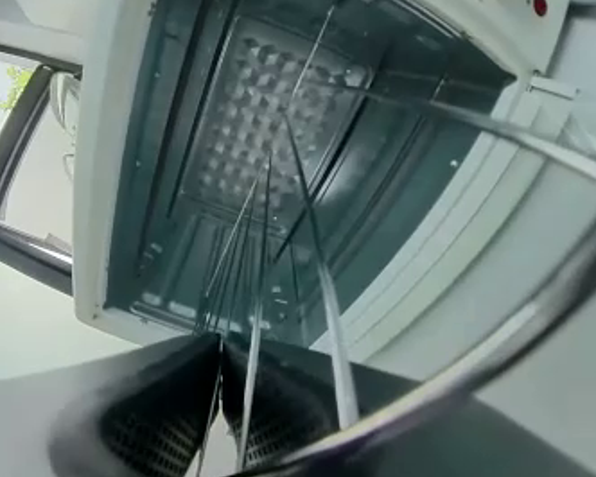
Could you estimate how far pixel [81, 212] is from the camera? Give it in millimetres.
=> About 143 mm from the camera.
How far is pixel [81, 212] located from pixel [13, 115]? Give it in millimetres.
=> Estimated: 1368 mm.
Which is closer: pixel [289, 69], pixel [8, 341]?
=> Pixel [289, 69], it seems.
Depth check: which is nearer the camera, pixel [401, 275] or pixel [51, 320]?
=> The closer one is pixel [401, 275].
